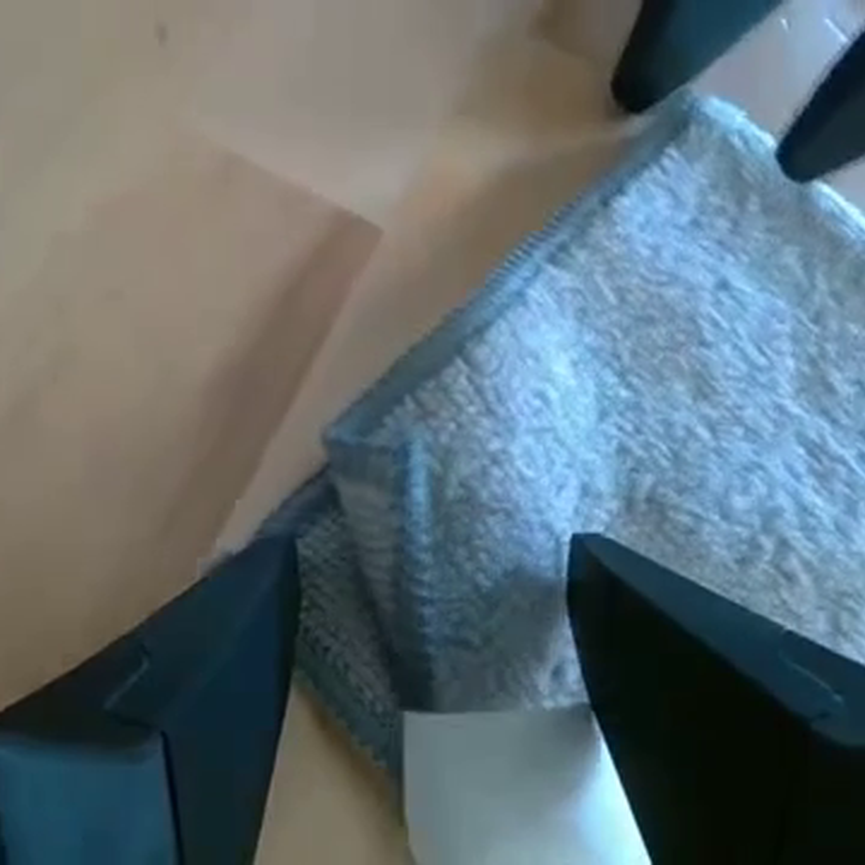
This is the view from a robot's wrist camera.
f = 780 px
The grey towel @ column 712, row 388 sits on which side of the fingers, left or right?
The answer is right.
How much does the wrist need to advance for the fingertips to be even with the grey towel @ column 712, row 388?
I'd say 0.038m.
